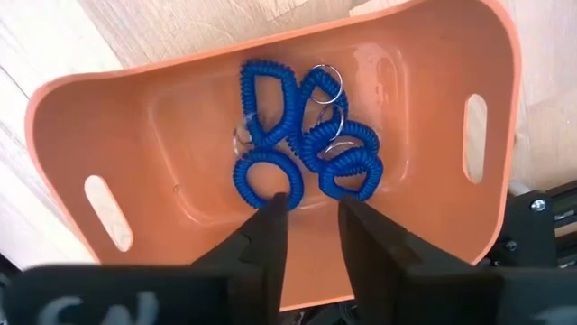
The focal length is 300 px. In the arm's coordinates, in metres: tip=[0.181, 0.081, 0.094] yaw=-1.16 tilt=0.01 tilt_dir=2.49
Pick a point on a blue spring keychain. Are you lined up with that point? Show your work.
Blue spring keychain: at (357, 161)
Going straight down, the gripper lands at: (306, 143)
Offset right in the picture ≈ 0.033 m
Offset up in the picture ≈ -0.011 m
Picture right, in the arm's axes = (cos(yaw), sin(yaw)) = (cos(-1.16), sin(-1.16)) = (0.399, -0.917)
Picture up, in the arm's axes = (-sin(yaw), cos(yaw)) = (0.917, 0.399)
Move = offset right * picture right + offset up * picture up = 0.033 * (0.399, -0.917) + (-0.011) * (0.917, 0.399) = (0.003, -0.035) m
New position = tip + move = (0.181, 0.081) + (0.003, -0.035) = (0.184, 0.046) m
Length of the move = sqrt(0.003^2 + (-0.035)^2) = 0.035 m
Lined up (within 0.02 m)? 0.035 >= 0.02, so no
